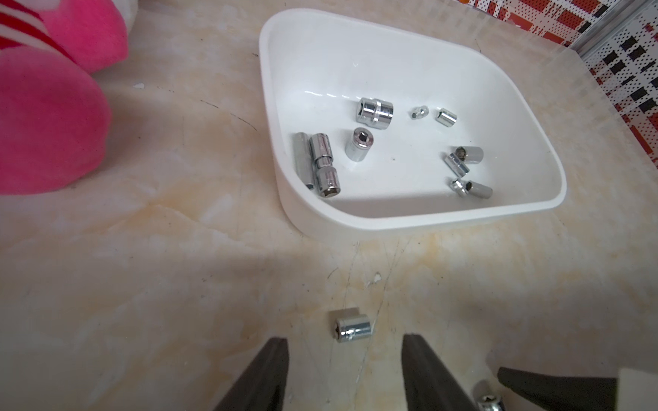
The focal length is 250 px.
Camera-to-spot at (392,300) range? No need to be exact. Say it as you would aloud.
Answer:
seven inches
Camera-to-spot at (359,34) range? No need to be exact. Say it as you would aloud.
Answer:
eight inches
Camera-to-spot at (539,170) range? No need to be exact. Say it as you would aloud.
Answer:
nine inches
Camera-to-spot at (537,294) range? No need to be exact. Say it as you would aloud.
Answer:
nine inches
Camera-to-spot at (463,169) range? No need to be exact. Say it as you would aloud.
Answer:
ten inches
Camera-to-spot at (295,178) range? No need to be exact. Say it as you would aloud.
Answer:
five inches
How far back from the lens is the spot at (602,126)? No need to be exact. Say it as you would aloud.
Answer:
seventeen inches
